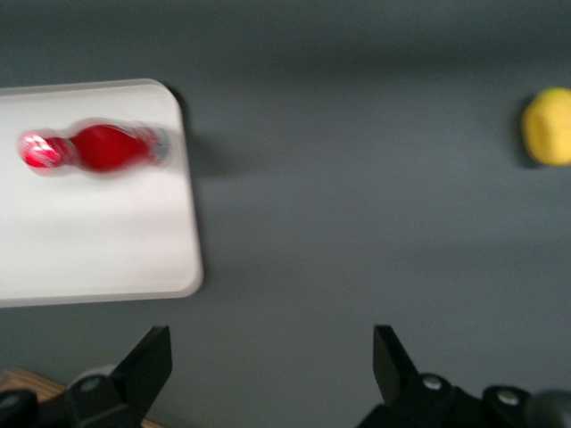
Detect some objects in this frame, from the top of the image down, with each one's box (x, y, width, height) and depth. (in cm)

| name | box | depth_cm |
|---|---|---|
| white tray | [0, 79, 203, 228] | 43.8 |
| yellow object | [522, 87, 49, 79] | 35.4 |
| red wrapped candy | [19, 123, 150, 50] | 30.2 |

